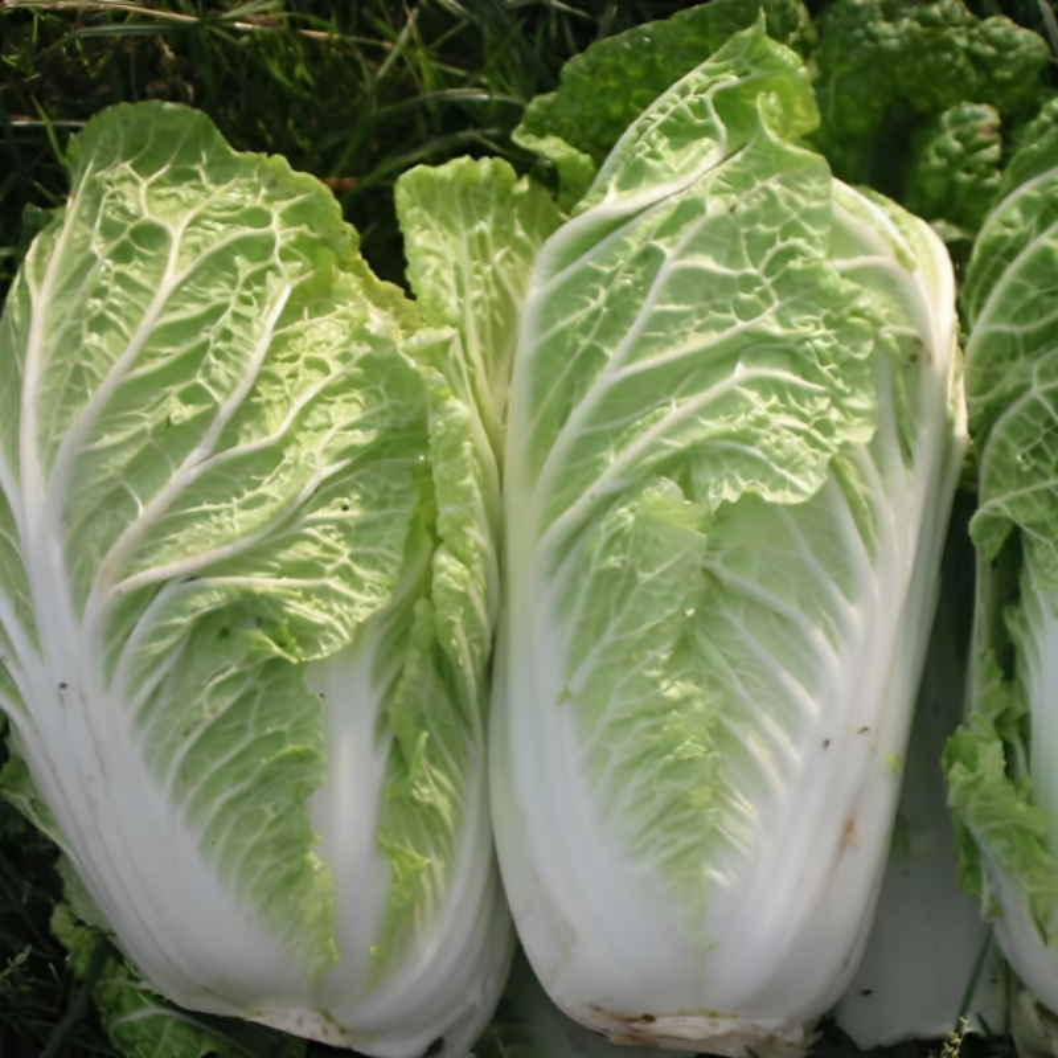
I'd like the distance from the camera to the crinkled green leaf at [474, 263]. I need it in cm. 51.0
